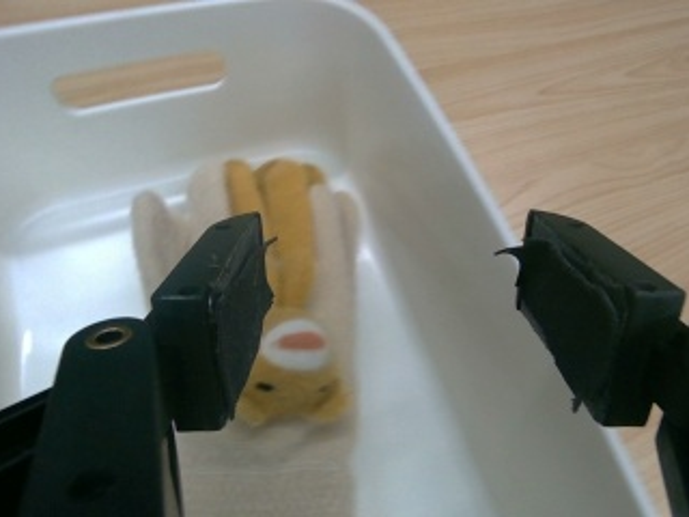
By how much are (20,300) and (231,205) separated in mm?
111

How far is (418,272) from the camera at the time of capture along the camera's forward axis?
22.1 cm

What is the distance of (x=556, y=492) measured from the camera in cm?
16.3

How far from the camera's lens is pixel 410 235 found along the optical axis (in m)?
0.22

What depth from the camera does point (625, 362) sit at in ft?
0.24

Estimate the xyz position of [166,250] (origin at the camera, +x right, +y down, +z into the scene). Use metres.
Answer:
(-0.078, -0.003, 0.210)

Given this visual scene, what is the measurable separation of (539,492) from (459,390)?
5.1cm

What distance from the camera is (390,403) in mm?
217

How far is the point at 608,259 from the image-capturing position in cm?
8.1

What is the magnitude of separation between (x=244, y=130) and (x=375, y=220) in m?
0.09

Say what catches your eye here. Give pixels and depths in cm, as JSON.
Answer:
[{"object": "plush toy", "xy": [298, 268], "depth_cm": 19.7}, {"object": "white bin", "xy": [423, 138], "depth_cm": 19.0}]

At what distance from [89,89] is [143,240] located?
13.7 centimetres

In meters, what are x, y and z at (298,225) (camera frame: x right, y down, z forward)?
(-0.020, -0.015, 0.208)

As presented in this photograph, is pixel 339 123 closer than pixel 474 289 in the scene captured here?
No

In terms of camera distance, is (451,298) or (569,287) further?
(451,298)

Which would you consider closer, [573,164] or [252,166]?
[252,166]

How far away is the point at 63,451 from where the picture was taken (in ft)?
0.18

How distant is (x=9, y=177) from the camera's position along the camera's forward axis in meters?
0.23
